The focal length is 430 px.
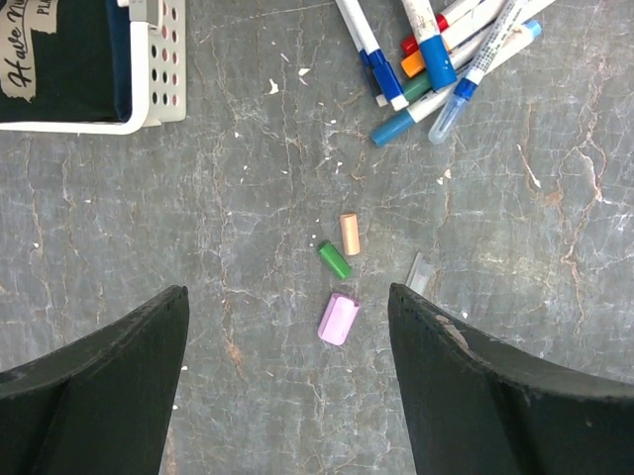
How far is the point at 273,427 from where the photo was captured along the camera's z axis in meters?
0.40

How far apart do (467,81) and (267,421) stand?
0.33 meters

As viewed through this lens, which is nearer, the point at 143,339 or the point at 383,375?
the point at 143,339

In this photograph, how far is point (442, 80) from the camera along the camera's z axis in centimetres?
27.6

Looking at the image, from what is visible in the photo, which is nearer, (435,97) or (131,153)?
(435,97)

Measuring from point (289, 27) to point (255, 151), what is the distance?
9.3 centimetres

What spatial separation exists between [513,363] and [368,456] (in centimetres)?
35.1

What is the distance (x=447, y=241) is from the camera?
1.071 ft

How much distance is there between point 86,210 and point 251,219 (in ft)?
0.51

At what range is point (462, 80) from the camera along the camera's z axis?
278 millimetres

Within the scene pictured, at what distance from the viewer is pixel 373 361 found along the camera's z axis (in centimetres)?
36.2

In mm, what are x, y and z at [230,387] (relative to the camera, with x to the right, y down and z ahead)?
(-82, 140, 395)

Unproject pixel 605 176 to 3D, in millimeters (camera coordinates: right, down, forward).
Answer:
(193, -41, 297)

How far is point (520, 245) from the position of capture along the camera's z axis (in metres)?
0.32

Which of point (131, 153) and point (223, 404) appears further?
point (223, 404)

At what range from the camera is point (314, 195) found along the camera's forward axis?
0.34m

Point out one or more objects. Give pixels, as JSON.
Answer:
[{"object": "clear cap", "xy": [418, 274]}]

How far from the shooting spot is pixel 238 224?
0.35m
